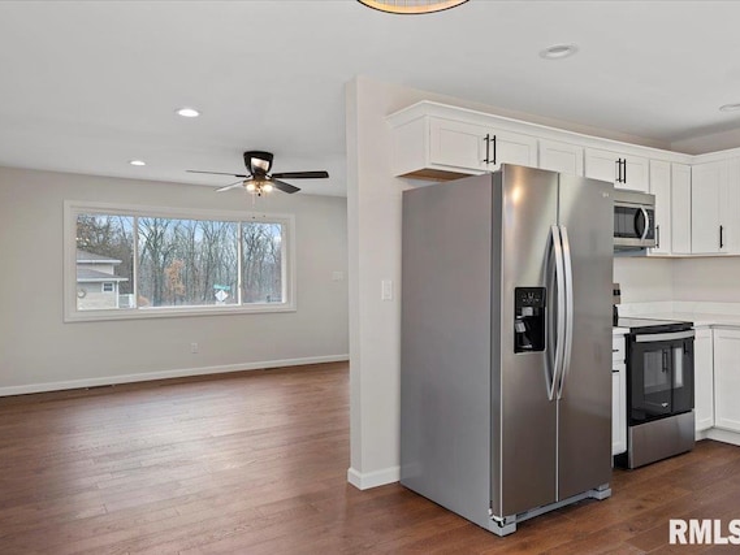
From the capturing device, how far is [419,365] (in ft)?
10.2

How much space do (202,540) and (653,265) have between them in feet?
13.6

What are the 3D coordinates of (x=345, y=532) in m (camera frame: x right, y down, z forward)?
(-0.12, 1.24, 2.65)

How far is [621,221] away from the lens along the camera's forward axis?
387 cm

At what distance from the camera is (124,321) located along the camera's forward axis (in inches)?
253

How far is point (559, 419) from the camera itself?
2792mm

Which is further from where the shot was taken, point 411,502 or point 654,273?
point 654,273

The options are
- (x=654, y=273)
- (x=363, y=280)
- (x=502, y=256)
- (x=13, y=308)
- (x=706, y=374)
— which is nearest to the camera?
(x=502, y=256)

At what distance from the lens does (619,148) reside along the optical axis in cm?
398

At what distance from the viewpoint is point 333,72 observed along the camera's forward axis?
10.4ft

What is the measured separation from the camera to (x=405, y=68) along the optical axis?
10.2ft

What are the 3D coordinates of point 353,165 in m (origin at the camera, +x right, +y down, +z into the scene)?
(-0.10, -0.67, 3.23)

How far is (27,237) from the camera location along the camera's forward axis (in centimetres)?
585

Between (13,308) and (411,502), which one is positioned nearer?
(411,502)

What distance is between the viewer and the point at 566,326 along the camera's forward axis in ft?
8.98

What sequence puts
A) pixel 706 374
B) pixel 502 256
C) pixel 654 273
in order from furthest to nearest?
pixel 654 273
pixel 706 374
pixel 502 256

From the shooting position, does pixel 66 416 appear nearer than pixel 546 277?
No

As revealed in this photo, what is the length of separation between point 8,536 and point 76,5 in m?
2.51

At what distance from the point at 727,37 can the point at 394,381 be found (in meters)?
2.52

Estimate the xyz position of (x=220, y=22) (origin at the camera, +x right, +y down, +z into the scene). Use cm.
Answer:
(-70, -119, 253)

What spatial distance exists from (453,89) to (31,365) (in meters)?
5.33

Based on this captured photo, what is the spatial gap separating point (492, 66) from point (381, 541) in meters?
2.58

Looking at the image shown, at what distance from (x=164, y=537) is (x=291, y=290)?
5.14 meters
